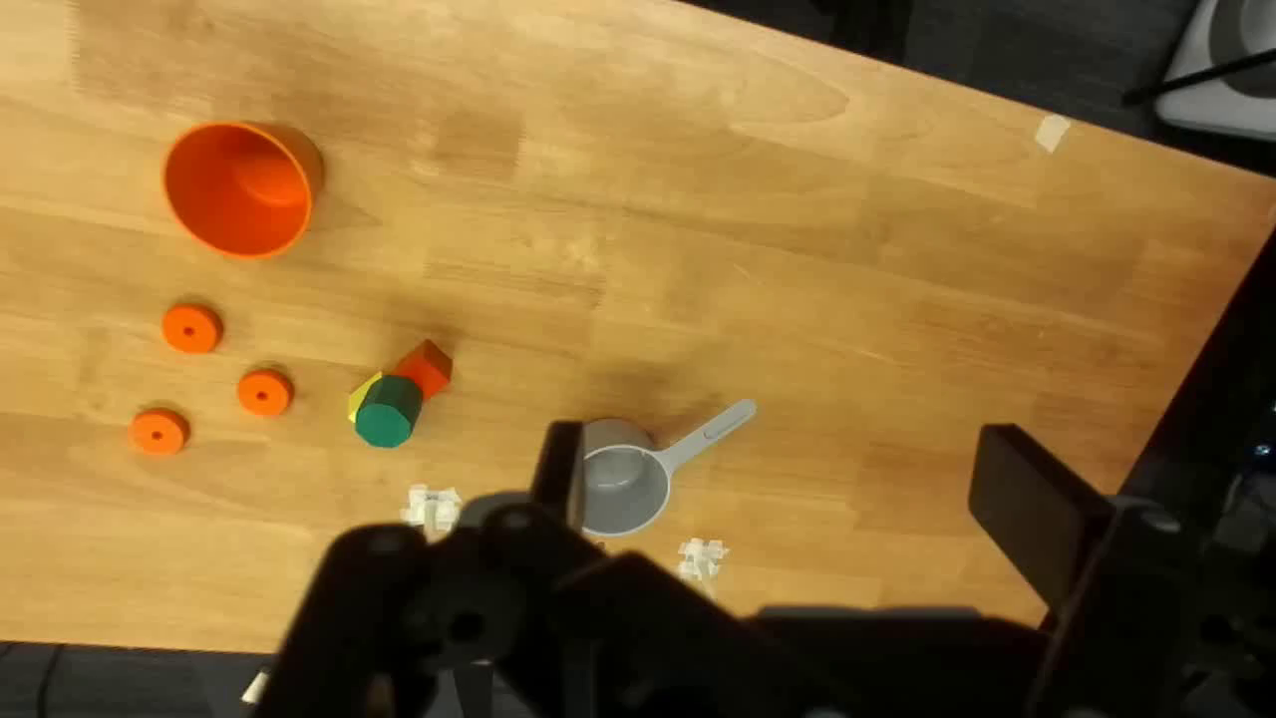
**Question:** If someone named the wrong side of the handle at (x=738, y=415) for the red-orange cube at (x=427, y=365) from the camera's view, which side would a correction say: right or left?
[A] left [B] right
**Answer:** A

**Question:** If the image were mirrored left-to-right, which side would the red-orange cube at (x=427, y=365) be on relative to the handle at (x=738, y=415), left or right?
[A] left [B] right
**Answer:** B

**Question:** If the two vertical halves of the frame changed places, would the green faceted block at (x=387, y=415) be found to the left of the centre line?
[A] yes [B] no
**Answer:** B

